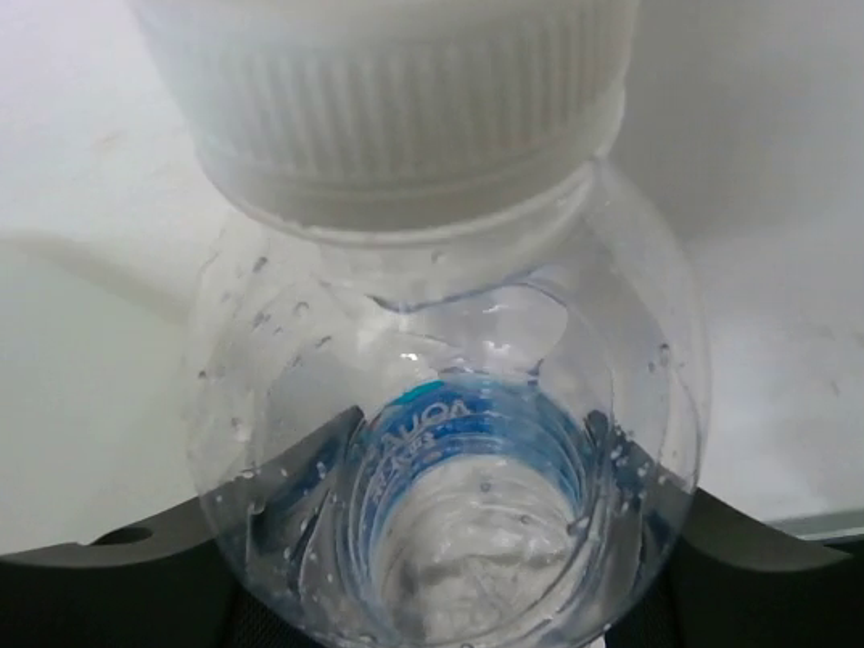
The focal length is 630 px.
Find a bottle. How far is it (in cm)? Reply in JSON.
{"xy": [446, 356], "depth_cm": 19.0}
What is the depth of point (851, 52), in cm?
13.3
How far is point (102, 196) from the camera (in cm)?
17.5
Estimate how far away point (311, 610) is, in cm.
10.4
